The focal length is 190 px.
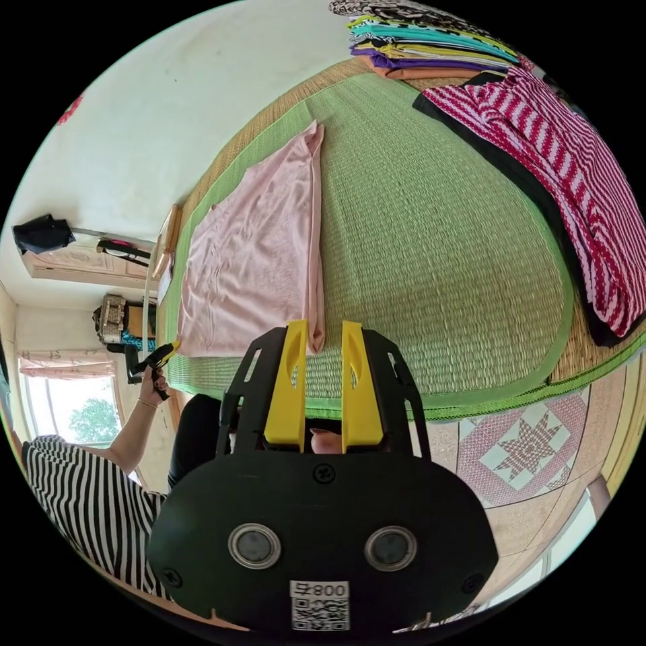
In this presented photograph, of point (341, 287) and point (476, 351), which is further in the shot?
point (341, 287)

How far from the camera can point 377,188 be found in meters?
0.18

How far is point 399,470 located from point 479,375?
12.7 cm

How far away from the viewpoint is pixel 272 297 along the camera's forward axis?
253 millimetres

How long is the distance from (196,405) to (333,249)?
0.43 meters

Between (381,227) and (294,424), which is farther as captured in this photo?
(381,227)

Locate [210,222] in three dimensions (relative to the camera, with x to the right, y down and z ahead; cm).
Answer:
(-33.3, -31.0, 44.0)

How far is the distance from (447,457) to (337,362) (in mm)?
717

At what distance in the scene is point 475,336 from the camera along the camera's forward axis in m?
0.12

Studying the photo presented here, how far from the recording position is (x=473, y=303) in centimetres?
12.6

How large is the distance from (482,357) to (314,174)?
300mm

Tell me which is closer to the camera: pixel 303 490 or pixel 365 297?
pixel 303 490

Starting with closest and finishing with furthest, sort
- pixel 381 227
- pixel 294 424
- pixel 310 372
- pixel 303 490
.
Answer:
pixel 303 490, pixel 294 424, pixel 381 227, pixel 310 372

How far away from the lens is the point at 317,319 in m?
0.20

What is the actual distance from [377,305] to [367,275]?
0.03 meters

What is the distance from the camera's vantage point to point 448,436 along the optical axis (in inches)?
20.97

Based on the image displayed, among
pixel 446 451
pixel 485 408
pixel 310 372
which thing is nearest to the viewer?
pixel 485 408

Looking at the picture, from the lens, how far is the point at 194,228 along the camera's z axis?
548 mm

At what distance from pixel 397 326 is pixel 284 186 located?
11.08 inches

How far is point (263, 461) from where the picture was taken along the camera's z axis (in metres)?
0.05

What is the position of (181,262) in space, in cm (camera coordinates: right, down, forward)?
(-58.1, -26.7, 60.5)

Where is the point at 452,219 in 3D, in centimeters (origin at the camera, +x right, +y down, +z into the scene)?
(11.9, -10.3, 13.5)

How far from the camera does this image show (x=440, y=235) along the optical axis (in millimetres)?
142
